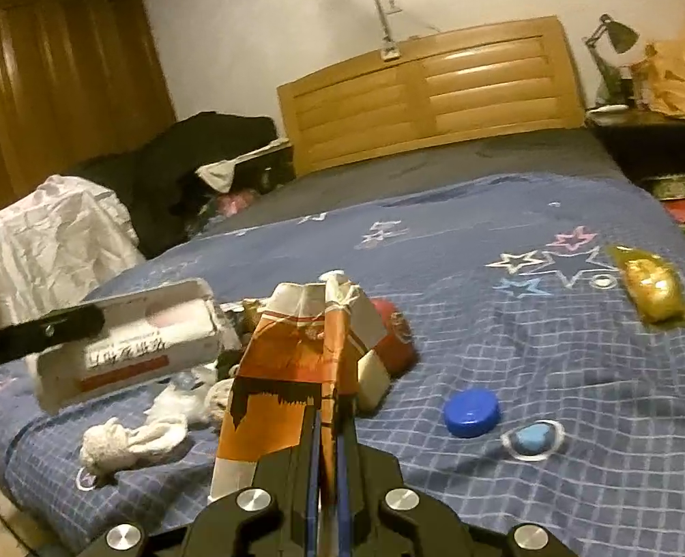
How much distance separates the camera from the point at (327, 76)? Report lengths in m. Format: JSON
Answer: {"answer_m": 2.02}
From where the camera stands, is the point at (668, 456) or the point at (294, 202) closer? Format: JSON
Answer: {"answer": "point at (668, 456)"}
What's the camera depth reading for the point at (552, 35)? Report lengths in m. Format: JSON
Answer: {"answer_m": 1.47}
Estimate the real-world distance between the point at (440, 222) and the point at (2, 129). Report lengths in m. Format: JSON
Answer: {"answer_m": 2.08}
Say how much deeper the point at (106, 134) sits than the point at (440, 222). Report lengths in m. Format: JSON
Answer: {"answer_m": 1.27}
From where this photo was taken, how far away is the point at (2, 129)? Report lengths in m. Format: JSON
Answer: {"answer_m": 1.46}
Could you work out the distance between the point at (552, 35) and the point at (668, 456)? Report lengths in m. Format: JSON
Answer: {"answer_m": 1.91}
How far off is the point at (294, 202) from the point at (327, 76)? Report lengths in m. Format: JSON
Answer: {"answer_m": 0.92}
